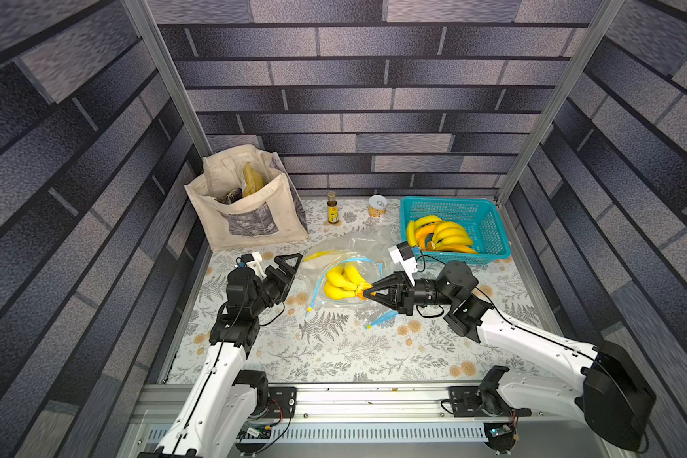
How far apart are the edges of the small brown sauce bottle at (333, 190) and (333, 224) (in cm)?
15.2
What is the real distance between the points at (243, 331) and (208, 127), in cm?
76.1
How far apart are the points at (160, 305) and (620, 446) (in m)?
1.048
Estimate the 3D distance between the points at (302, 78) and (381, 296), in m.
0.694
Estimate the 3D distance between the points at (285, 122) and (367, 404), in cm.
91.6
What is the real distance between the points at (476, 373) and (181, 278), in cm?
95.5
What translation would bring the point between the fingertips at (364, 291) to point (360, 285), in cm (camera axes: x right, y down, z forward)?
-0.9, -1.5, -0.4
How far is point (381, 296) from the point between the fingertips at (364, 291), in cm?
4.4
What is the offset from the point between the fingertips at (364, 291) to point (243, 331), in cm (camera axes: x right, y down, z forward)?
-24.4, 6.2, -7.1
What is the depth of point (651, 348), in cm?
64.4
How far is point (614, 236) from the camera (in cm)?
73.0
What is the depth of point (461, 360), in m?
0.823
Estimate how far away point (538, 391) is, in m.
0.555
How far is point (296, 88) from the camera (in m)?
0.917
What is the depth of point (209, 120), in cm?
98.8
